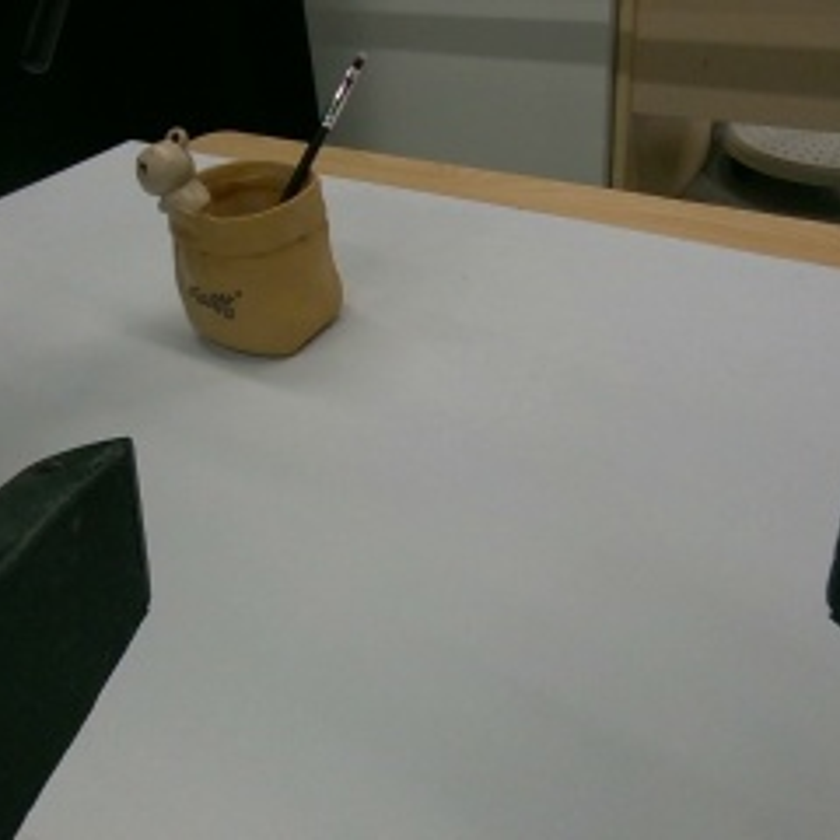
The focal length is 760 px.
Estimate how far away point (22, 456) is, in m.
0.34
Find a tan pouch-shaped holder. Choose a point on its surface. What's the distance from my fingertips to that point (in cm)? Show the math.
Where the fingertips would meet: at (478, 463), depth ≈ 11.2 cm
Tan pouch-shaped holder: at (253, 246), depth ≈ 34.8 cm
Forward = object depth - fingertip depth = 34.8 - 11.2 = 23.6 cm
Right of the fingertips ≈ -8.4 cm
Down from the fingertips ≈ -8.5 cm
Distance = √(forward² + right² + down²) = √(23.6² + (-8.4)² + (-8.5)²) = 26.5 cm
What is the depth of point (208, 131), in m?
1.37
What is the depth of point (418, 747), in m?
0.22
